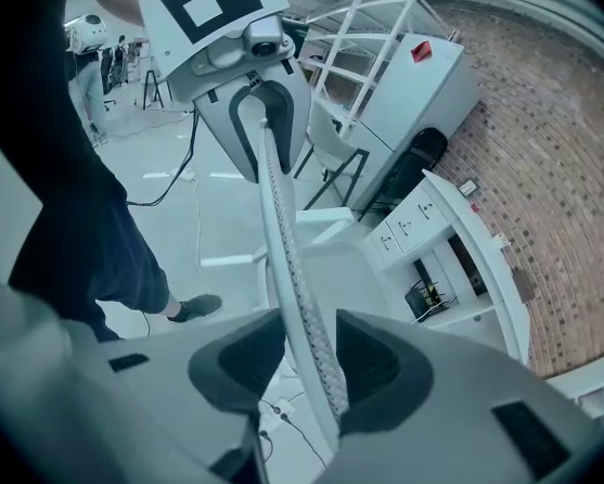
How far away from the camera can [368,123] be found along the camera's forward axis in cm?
105.1

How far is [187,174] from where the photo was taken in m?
1.091

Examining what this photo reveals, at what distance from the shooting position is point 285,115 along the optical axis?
0.130 meters

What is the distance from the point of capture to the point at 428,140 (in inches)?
32.80

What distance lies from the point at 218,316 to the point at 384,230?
3.936 feet

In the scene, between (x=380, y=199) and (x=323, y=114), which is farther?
(x=380, y=199)

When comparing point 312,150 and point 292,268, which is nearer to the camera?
point 292,268

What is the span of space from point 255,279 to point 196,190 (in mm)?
796

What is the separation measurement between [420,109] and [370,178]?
0.606 m

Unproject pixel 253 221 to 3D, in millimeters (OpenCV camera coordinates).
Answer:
(-329, -133, 1073)

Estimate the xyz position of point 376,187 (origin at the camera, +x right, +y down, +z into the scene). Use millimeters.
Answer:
(621, -453, 1232)

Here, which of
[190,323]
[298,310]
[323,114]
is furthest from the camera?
[323,114]

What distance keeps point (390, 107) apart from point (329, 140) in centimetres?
57.2

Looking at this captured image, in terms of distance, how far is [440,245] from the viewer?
3.539 ft

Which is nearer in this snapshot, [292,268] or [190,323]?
[292,268]

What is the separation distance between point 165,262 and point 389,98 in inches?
70.25

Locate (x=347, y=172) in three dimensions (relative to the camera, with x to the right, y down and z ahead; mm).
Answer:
(312, -482, 1039)

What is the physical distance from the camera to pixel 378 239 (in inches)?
46.89

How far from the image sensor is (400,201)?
54.74 inches

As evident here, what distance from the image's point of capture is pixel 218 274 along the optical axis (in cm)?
84.2

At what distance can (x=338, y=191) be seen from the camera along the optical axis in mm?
1549

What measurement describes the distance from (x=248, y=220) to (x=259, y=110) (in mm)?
2407

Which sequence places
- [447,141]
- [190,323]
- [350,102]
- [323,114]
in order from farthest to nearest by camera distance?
[350,102] > [447,141] > [323,114] > [190,323]
